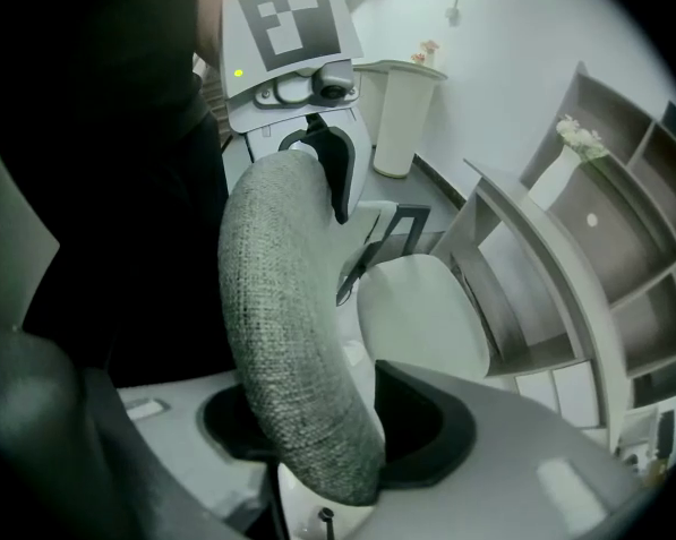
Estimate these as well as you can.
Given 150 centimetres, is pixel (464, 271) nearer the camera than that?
Yes.

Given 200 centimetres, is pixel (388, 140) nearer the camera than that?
Yes.

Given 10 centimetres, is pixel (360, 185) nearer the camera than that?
No.

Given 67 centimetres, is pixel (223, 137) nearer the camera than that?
No.

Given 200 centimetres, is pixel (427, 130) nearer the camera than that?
Yes.

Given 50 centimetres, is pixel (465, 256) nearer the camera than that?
No.

